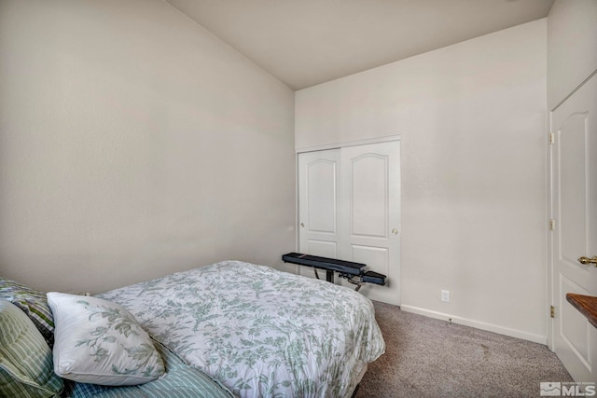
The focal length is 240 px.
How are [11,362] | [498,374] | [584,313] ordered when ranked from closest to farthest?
1. [11,362]
2. [584,313]
3. [498,374]

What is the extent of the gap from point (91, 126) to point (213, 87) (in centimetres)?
116

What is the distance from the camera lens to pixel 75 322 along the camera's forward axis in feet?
2.56

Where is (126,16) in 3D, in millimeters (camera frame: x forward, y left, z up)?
(1801, 1282, 1361)

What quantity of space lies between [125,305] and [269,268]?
101 cm

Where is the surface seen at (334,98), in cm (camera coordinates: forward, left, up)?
(333, -49, 139)

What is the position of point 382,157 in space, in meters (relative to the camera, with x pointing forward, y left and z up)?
(2.98, -1.04, 0.51)

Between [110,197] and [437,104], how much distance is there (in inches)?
123

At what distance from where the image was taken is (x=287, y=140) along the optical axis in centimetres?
353

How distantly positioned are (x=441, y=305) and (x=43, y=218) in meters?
3.40

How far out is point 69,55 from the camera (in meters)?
1.54

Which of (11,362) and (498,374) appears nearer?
(11,362)

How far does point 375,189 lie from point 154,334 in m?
2.63

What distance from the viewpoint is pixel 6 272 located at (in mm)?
1309

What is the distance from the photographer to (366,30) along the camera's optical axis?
2344mm

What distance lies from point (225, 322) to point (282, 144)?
2.61 metres

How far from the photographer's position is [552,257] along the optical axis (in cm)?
201

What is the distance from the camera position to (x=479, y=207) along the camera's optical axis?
2.39 meters

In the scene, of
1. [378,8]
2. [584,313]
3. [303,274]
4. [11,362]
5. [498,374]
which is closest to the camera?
[11,362]

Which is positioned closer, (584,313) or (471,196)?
(584,313)

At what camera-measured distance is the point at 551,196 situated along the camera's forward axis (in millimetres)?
2023

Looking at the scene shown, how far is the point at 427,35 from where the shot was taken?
241 cm

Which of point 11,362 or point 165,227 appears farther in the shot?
point 165,227
